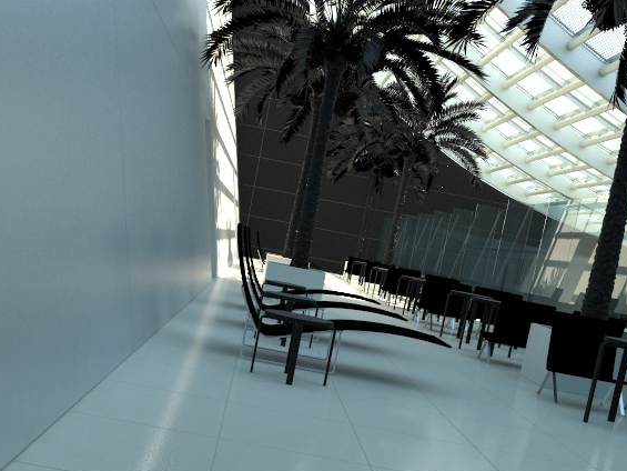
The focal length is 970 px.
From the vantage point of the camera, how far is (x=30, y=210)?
14.5ft

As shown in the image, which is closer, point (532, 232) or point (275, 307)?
point (275, 307)

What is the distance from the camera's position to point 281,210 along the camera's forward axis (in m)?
41.6

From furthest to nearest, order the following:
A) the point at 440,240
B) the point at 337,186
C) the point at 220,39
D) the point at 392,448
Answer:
1. the point at 337,186
2. the point at 440,240
3. the point at 220,39
4. the point at 392,448

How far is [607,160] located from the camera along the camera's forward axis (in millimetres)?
29320

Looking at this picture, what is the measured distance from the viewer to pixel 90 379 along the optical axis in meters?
5.64

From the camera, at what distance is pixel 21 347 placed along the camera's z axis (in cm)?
410

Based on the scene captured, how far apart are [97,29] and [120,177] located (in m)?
1.16

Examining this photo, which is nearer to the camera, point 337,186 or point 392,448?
point 392,448

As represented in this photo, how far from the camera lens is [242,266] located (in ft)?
28.7

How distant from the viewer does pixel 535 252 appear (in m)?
18.6

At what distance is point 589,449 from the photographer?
23.1ft

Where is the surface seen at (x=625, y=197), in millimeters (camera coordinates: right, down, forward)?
(3557, -416, 11339)

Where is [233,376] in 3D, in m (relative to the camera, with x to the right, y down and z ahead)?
(-0.61, 1.07, 7.29)

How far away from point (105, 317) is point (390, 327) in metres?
3.49

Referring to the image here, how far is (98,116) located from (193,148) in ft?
29.1

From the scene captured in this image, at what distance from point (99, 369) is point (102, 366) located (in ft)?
0.42

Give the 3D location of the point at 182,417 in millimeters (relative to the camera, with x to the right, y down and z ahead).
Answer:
(-742, 1025, 5384)

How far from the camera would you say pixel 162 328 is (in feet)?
31.3

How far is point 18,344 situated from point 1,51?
48.1 inches

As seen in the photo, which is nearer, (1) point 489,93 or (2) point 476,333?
(2) point 476,333

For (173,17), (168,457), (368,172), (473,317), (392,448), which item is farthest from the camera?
(368,172)

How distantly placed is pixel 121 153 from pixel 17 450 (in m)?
3.82
